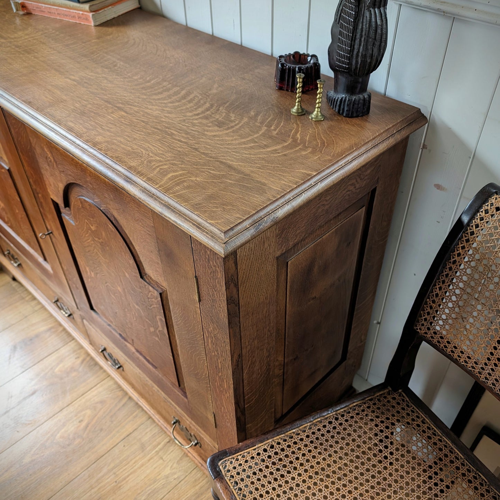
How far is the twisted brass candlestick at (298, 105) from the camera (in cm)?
81.0
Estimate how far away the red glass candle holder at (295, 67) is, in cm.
86.5
